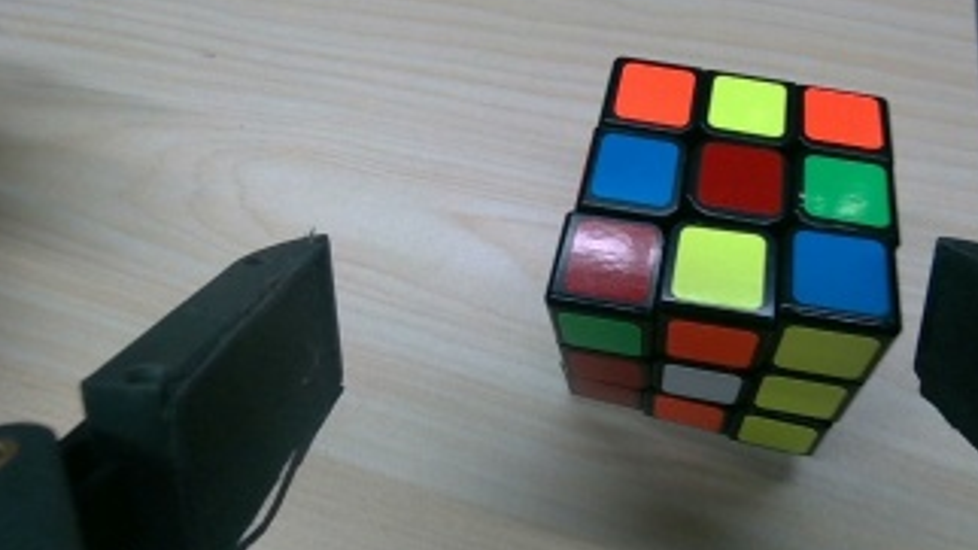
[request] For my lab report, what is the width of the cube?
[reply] 5.4 centimetres
